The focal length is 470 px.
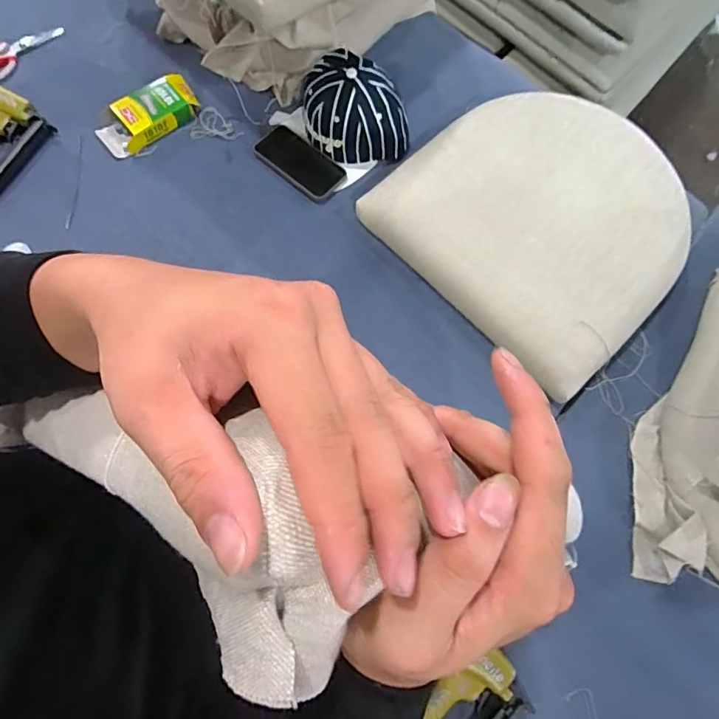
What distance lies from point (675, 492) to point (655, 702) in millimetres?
277

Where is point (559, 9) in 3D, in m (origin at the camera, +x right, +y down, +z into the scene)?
(0.538, -0.942, 1.263)

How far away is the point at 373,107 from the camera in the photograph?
76.4 cm

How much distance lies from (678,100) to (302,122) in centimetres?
200.8

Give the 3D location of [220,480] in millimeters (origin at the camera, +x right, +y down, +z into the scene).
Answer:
(-41, 36, 139)

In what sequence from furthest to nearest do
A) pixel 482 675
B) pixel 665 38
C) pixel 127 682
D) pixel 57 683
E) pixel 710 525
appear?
pixel 665 38, pixel 710 525, pixel 482 675, pixel 127 682, pixel 57 683

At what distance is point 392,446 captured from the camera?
0.156 metres

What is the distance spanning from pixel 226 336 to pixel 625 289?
2.344ft

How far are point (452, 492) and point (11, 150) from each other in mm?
973

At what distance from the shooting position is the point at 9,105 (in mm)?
786

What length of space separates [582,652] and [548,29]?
1.506 metres

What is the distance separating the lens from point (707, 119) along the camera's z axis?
6.514ft

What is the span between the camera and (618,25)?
118.6 cm

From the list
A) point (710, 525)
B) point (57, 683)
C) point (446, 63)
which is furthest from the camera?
point (446, 63)

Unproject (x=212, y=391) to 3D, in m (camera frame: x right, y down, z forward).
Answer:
(-0.052, 0.011, 0.165)

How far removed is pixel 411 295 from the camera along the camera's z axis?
77.2 cm

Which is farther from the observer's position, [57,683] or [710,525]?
[710,525]

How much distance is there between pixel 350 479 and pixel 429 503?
0.037m

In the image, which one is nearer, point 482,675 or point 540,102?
point 482,675

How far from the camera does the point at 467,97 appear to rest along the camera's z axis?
908 mm

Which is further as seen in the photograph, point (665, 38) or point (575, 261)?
point (665, 38)

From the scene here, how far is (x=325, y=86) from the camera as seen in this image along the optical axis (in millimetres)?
758

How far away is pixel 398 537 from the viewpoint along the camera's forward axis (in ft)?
0.477
